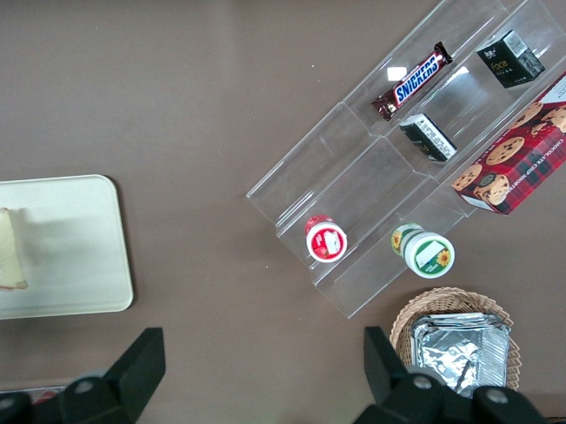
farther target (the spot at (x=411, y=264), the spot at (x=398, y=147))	spot at (x=398, y=147)
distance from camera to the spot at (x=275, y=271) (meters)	0.626
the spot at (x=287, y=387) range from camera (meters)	0.665
